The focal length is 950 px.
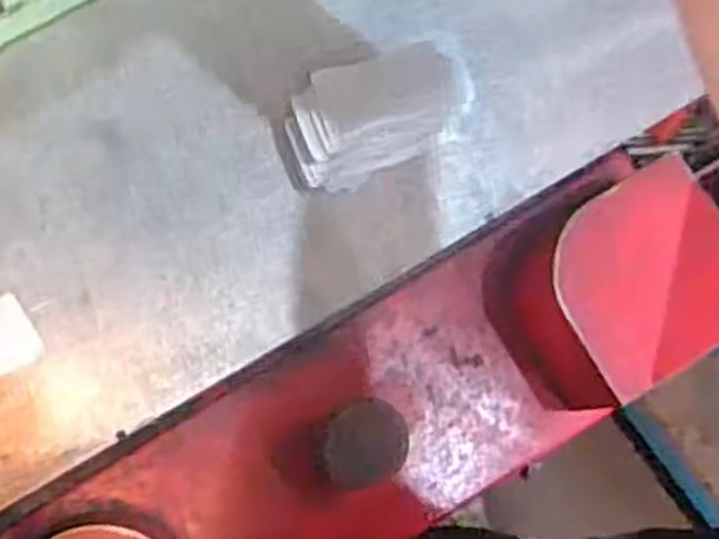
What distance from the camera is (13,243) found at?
0.52 meters

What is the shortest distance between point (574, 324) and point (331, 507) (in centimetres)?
19.5

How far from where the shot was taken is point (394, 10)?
23.15 inches

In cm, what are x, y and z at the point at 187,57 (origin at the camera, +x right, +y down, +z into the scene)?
(-10.0, -12.1, 56.5)

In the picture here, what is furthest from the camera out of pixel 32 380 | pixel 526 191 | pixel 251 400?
pixel 251 400

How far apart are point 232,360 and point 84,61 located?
18.8 centimetres

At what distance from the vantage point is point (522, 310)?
0.67 m

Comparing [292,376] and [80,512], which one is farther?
[292,376]

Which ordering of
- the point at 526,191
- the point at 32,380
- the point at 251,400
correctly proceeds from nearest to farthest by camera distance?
the point at 32,380
the point at 526,191
the point at 251,400

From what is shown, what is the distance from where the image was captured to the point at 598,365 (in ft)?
1.97

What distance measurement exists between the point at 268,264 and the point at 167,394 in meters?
0.09

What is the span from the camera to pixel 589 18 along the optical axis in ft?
1.93

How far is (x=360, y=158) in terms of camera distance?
0.54 metres

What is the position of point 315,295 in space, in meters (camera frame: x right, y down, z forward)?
(-0.026, 0.016, 0.554)

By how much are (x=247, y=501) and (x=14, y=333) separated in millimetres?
197

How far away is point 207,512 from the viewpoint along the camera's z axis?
619 millimetres

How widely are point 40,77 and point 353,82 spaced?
0.573 feet

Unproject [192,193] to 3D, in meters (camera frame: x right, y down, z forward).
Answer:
(-0.096, -0.042, 0.550)

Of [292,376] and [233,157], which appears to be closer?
[233,157]

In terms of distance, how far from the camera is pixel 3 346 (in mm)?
512

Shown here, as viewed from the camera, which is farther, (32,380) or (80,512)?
(80,512)

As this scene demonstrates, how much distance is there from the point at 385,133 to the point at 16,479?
0.28m

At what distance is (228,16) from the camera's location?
0.57 m
